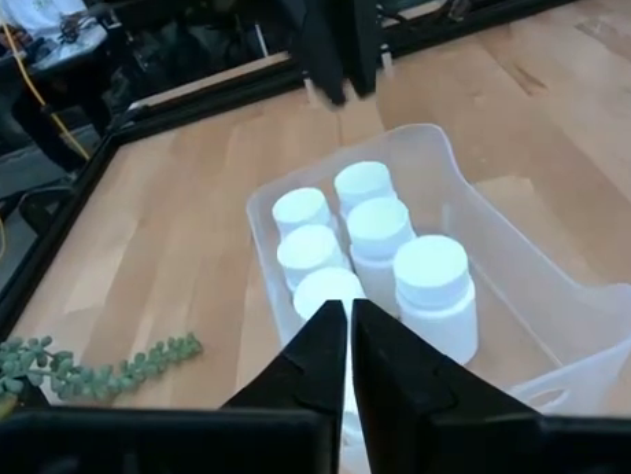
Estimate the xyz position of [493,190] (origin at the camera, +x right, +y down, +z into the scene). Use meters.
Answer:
(0.140, -0.037, 0.360)

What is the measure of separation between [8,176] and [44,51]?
5.518ft

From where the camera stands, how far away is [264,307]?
1.098 ft

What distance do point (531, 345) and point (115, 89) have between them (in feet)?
8.137

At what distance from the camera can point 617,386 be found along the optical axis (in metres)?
0.226

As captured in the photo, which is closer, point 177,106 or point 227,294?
point 227,294

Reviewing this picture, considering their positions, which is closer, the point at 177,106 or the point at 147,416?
the point at 147,416

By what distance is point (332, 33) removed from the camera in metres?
0.193

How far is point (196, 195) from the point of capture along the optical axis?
488mm

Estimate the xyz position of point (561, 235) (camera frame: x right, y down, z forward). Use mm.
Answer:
(165, -1, 306)

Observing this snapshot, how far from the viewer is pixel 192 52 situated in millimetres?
2390

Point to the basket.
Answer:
(563, 308)

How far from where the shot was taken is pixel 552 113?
1.361ft

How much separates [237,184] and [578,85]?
348 mm

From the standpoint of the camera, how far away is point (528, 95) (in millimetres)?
448

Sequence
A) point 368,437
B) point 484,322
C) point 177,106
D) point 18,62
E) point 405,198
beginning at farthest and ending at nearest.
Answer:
point 18,62 → point 177,106 → point 405,198 → point 484,322 → point 368,437

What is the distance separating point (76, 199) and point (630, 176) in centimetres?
57.1

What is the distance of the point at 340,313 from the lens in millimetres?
95
